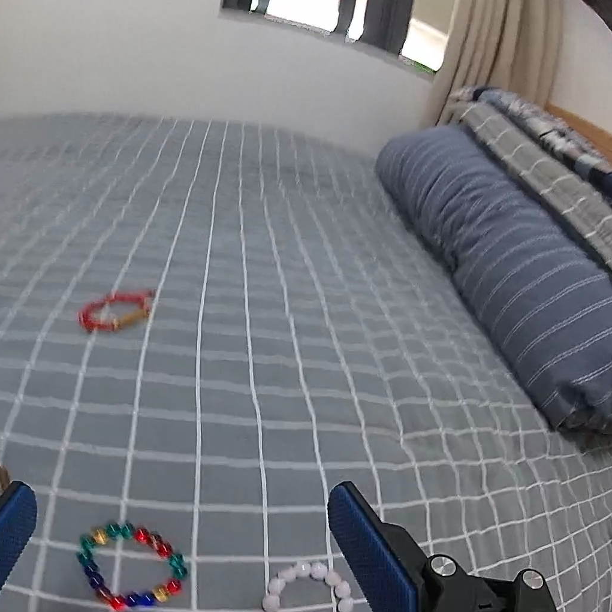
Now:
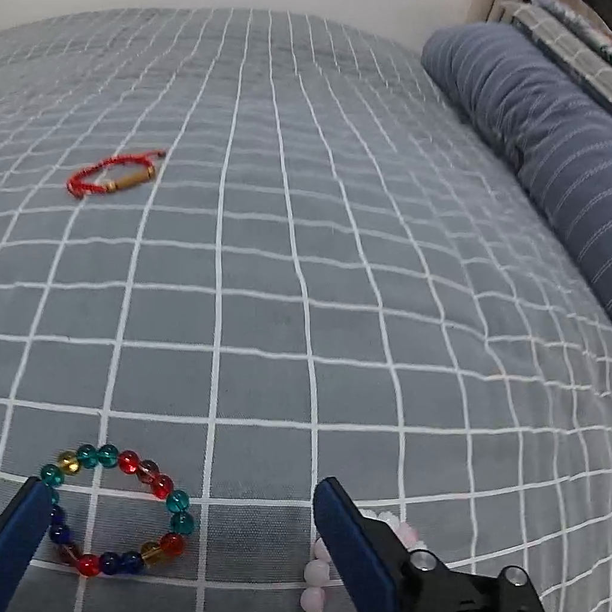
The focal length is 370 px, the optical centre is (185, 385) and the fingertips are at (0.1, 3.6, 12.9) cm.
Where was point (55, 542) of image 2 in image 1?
[93, 587]
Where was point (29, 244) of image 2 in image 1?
[54, 370]
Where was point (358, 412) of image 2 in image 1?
[296, 498]
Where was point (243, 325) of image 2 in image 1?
[216, 440]
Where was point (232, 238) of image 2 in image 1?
[208, 373]
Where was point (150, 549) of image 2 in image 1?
[159, 589]
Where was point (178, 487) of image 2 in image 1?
[175, 550]
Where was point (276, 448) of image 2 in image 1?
[241, 523]
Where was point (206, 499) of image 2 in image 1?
[194, 558]
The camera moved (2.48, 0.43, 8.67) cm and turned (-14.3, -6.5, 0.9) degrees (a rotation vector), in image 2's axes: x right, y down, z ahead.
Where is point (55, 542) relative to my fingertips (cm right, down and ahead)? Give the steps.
In image 1: (93, 587)
Lens distortion: large, but it mostly cancels out here
Without the rotation = (93, 587) rotated by (14.3, 6.5, -0.9) degrees = (145, 478)
Disparity in x = 145 − 55 = 90 px
Pixels from centre = 145 − 185 = -40 px
Depth = (focal length × move right − pixels from centre × move ahead) ÷ disparity = (370 × 2.48 − (-40) × 8.67) ÷ 90 = (917.6 − (-346.8)) ÷ 90 = 1264.4 ÷ 90 = 14.0 cm
Right of the camera ≈ -5.5 cm
Down from the camera ≈ 6.7 cm
Offset = (right, down, depth) − fingertips = (-5.5, 6.7, 14.0) − (0.1, 3.6, 12.9) = (-5.6, 3.1, 1.1) cm
Between the fingers? no
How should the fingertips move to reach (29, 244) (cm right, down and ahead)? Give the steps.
In image 1: (54, 370)
Lens distortion: too large to triangulate
Depth ≈ 21.9 cm
Right of the camera ≈ -10.5 cm
Down from the camera ≈ -9.5 cm
Offset = (right, down, depth) − fingertips = (-10.5, -9.5, 21.9) − (0.1, 3.6, 12.9) = (-10.6, -13.1, 9.0) cm
Between the fingers? no
